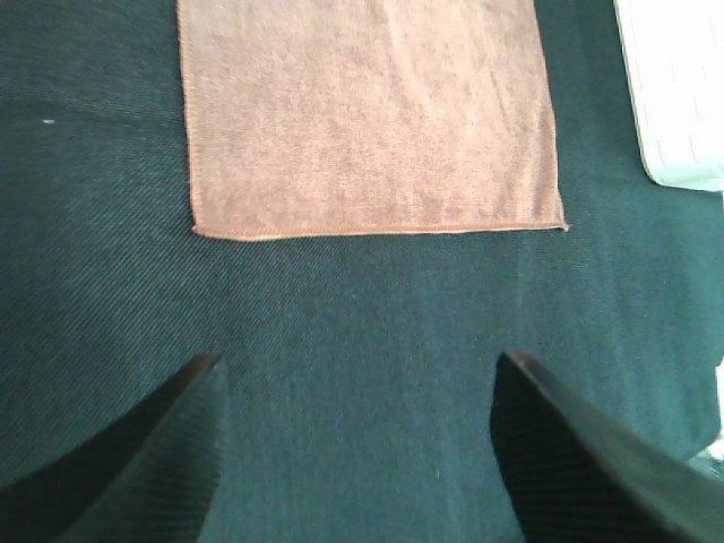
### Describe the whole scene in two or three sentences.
A pinkish-orange cloth lies flat on a dark green fabric that covers most of the view. Part of a white, box-like object sits at the upper right. Two dark, blurry gripper fingers reach in from the bottom corners.

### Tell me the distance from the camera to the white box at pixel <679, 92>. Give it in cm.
Looking through the camera, the white box at pixel <679, 92> is about 59.4 centimeters away.

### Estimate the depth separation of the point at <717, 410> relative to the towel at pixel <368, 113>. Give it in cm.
The range offset of the point at <717, 410> beyond the towel at pixel <368, 113> is 28.4 centimeters.

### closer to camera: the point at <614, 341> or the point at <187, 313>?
Comparing how far the point at <614, 341> and the point at <187, 313> are from the camera, the nearer is the point at <187, 313>.

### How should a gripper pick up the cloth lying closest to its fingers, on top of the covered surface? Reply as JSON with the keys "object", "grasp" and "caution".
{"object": "pinkish-orange cloth", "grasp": "pinch the near edge or a near corner between the two fingers and lift gently", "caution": "avoid catching the dark green fabric underneath"}

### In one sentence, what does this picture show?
The picture shows a gripper's two dark fingers above a dark green fabric, with a pinkish-orange cloth spread on it and part of a white object at the upper right.

